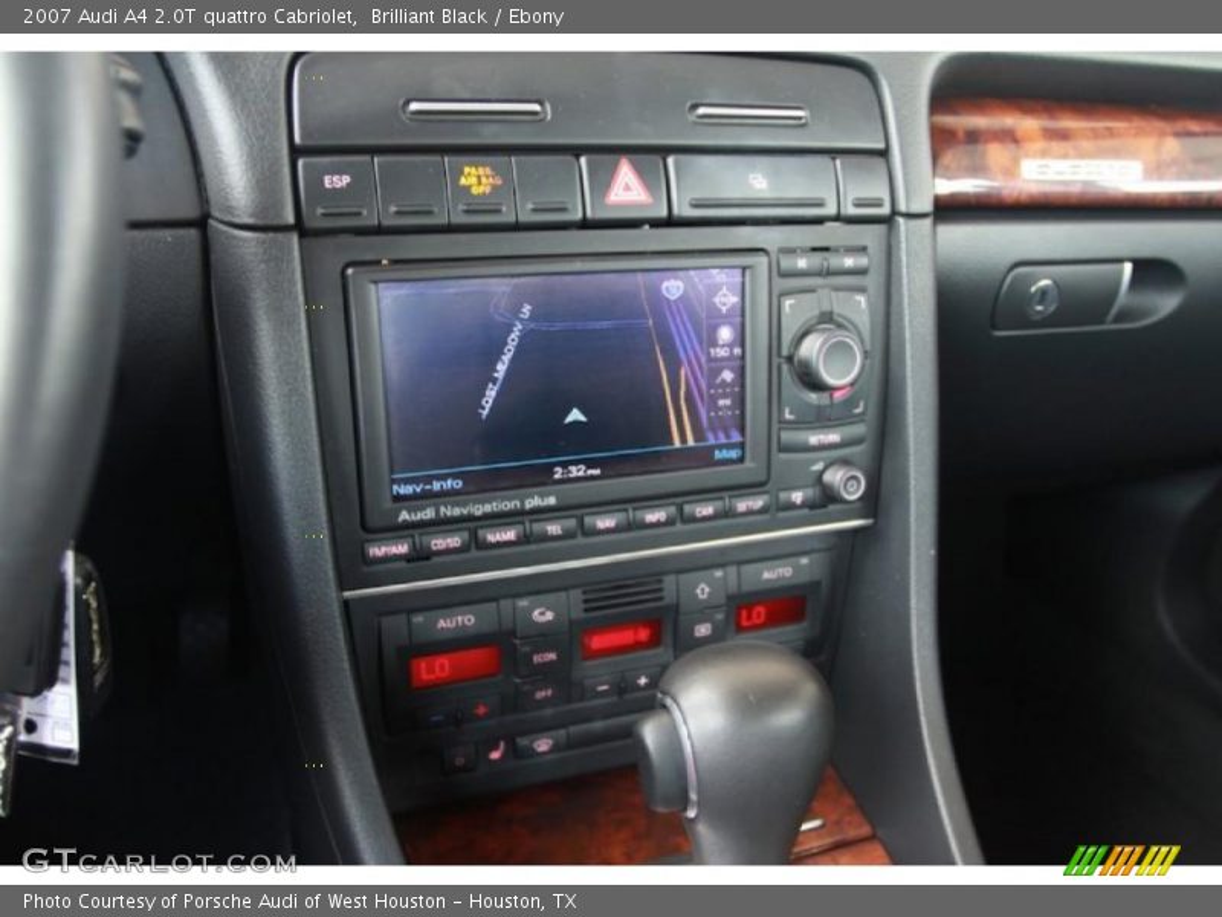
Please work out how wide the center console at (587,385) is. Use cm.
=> The width of the center console at (587,385) is 24.3 centimetres.
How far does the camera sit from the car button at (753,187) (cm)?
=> From the viewpoint of this photo, the car button at (753,187) is 70.5 centimetres away.
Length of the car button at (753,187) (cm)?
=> The span of the car button at (753,187) along its longest direction is 6.9 centimetres.
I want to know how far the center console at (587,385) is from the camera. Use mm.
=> The estimated depth of the center console at (587,385) from the camera is 697 millimetres.
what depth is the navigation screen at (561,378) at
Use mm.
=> The navigation screen at (561,378) lies at roughly 691 millimetres from the camera.
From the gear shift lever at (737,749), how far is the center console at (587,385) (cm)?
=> The center console at (587,385) lies at a distance from the gear shift lever at (737,749) of about 16.2 centimetres.
